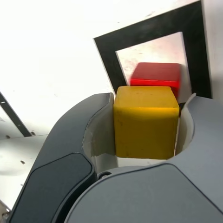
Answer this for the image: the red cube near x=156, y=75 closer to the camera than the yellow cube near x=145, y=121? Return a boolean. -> False
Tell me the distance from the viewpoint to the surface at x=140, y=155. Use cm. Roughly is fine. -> 12cm.
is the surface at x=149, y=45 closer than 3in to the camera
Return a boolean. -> False
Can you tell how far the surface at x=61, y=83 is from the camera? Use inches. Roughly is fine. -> 9in.
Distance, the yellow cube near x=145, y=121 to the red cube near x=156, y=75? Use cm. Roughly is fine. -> 5cm.
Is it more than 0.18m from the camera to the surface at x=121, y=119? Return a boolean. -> False
